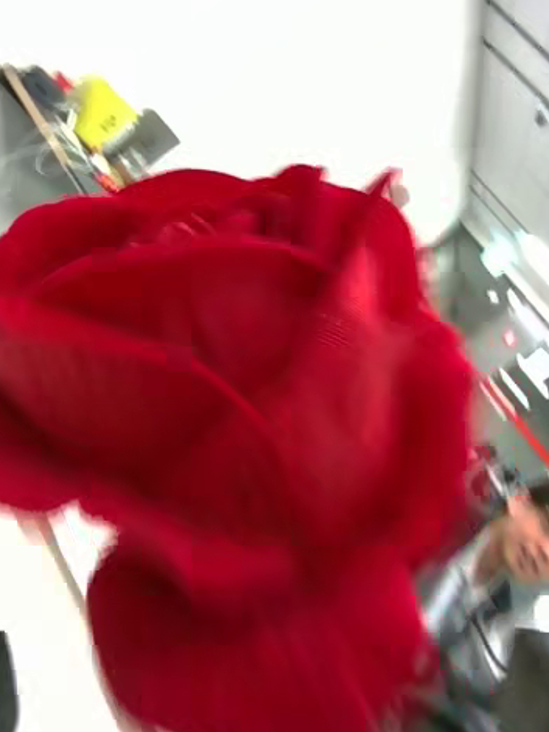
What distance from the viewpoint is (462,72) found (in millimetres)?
3428

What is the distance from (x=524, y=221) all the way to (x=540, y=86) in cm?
112.9

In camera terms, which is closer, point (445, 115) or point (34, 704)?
point (34, 704)

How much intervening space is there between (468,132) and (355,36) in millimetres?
1495

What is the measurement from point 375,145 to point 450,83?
0.55 metres

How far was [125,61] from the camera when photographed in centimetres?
221.8

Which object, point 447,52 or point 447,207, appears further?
point 447,207

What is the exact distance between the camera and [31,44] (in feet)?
6.46

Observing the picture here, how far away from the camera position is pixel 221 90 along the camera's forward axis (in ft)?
8.46

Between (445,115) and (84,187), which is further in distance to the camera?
(445,115)

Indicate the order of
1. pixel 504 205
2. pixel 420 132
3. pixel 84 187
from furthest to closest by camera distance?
pixel 504 205 → pixel 420 132 → pixel 84 187

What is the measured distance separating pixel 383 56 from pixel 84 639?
3.11m

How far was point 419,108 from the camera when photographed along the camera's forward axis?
3.47 m

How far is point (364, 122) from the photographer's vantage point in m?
3.29

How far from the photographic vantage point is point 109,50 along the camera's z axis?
7.037 ft

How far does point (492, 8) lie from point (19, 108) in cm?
243.6

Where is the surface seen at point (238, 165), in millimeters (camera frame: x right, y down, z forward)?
(-178, -999, 2995)

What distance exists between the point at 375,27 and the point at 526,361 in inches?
102.17

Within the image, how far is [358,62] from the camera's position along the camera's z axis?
9.602 ft

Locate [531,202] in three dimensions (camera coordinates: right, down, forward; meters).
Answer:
(1.655, -1.058, 3.921)

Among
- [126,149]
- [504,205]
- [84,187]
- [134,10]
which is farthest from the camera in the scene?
[504,205]

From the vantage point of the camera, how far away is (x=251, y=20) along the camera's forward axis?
7.864ft

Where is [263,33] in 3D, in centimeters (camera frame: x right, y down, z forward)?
(-4.5, -138.5, 247.7)
